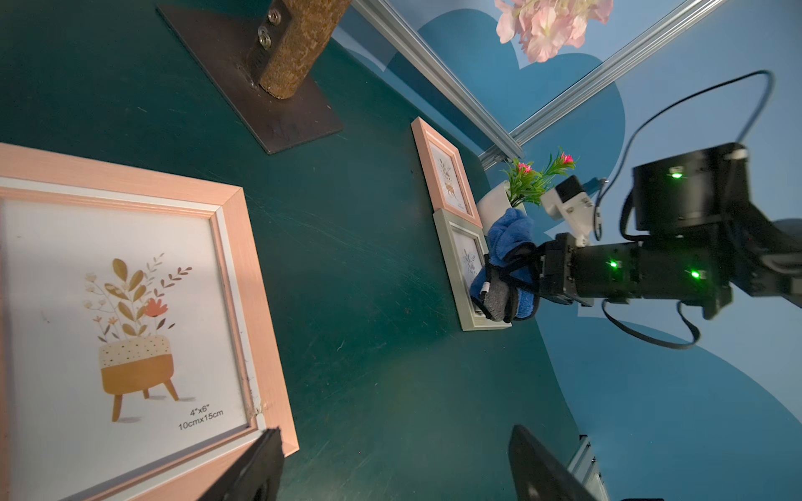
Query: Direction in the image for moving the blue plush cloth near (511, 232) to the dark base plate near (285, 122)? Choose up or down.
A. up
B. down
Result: A
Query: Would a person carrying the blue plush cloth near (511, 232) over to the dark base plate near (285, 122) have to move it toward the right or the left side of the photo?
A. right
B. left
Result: B
